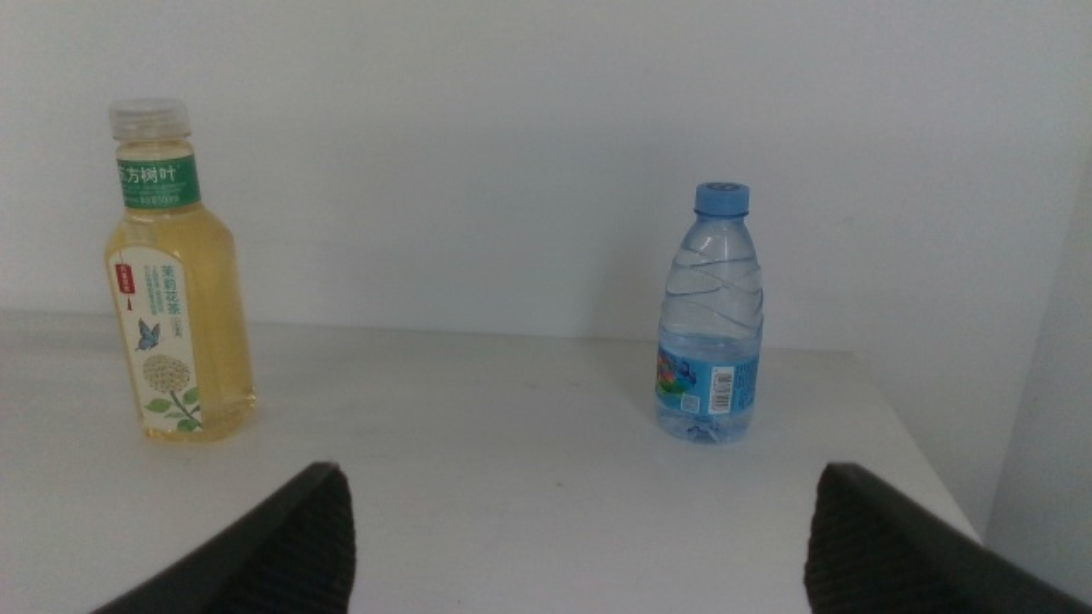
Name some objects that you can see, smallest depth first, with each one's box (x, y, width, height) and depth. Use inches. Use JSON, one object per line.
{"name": "yellow tea bottle", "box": [106, 99, 150, 341], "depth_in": 17.4}
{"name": "clear plastic water bottle", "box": [657, 182, 106, 261], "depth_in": 18.7}

